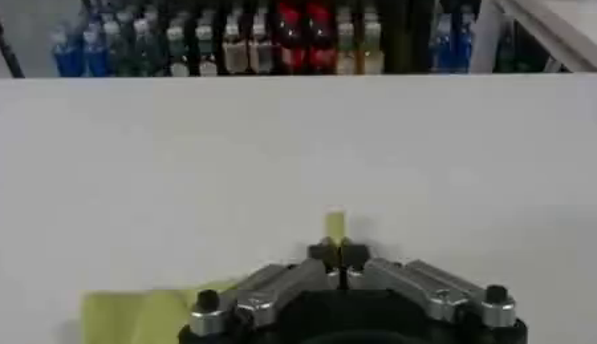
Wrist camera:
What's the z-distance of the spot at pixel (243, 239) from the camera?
about 24.1 centimeters

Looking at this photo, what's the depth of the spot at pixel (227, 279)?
about 21.9 centimeters

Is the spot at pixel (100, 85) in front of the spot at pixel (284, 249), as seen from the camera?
no

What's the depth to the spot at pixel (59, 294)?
about 21.9 centimeters

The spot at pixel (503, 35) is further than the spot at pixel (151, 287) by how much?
about 79.0 centimeters

